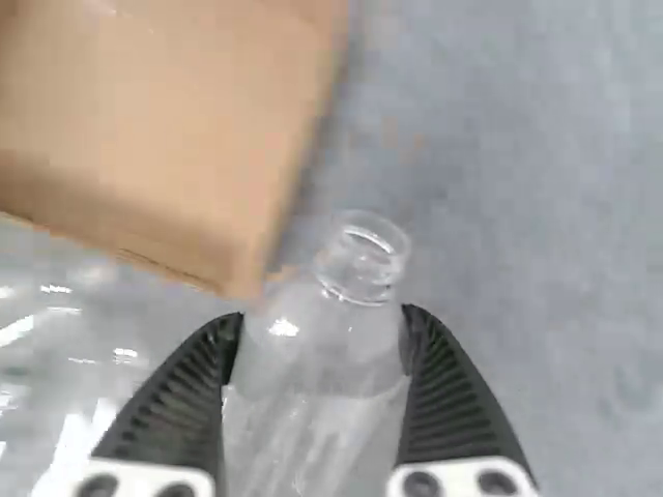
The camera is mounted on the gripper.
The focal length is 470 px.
What's the z-distance of the cardboard box @ column 155, row 115 from the camera? 27.6 centimeters.
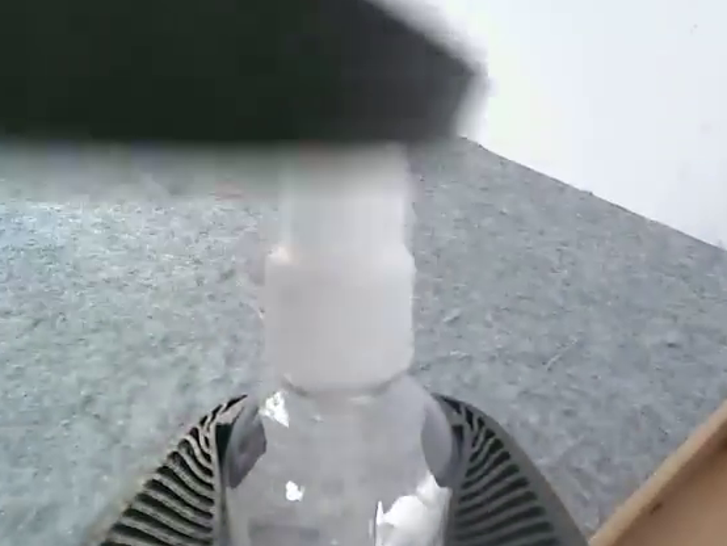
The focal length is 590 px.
What's the z-distance of the spot at pixel column 1, row 477 from the camera? 28.7 centimeters.
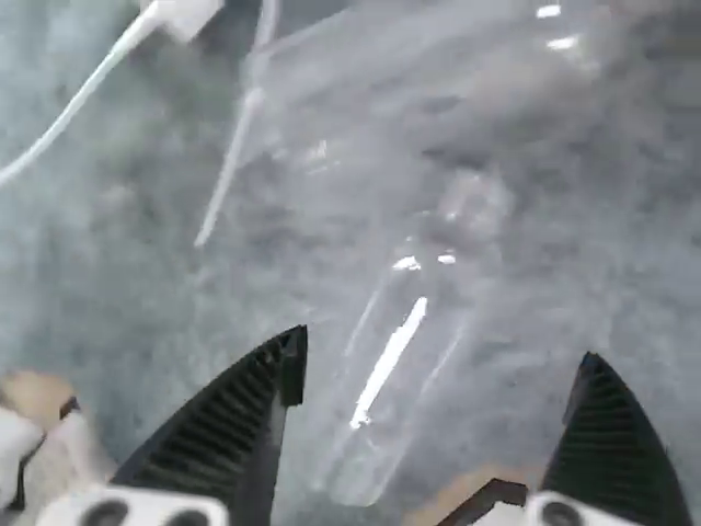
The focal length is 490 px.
What's the z-distance of the bare bottle @ column 405, row 318 from the camera? 17.9 centimeters.
